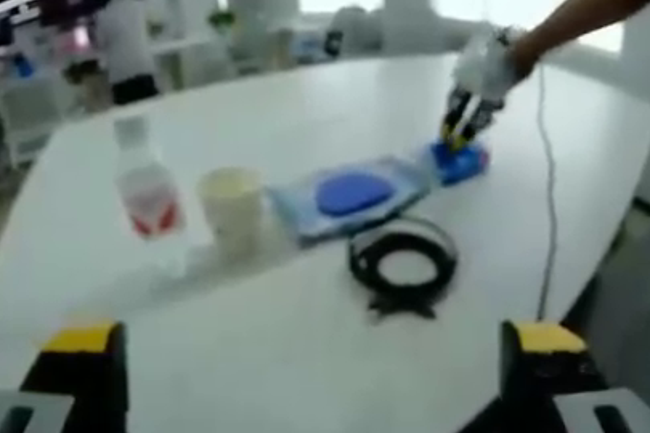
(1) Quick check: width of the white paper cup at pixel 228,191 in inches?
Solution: 2.2
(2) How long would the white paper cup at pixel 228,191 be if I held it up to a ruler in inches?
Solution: 3.9
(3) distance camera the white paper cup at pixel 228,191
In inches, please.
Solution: 13.6
